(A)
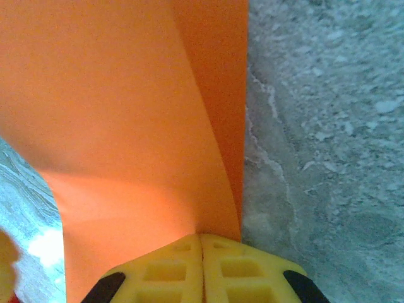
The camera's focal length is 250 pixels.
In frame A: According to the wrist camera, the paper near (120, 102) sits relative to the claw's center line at 53 millimetres up.
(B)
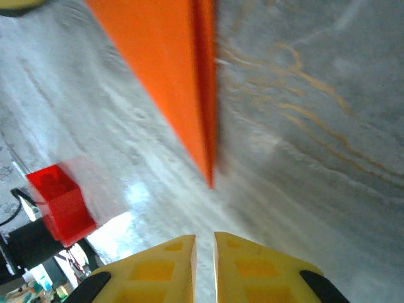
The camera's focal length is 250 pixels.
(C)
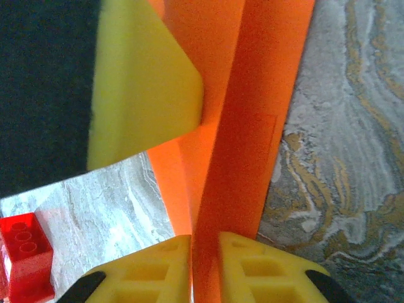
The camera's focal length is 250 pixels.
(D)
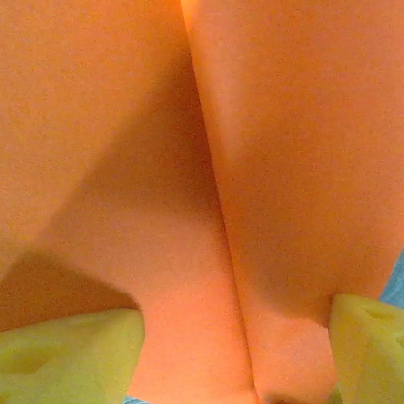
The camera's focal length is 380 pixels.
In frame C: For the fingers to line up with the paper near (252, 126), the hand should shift 16 millimetres to the right.
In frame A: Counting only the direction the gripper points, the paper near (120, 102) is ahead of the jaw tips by 9 millimetres.
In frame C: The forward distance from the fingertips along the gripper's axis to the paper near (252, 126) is 9 millimetres.
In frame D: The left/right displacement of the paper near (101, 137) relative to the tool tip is 22 millimetres to the left.
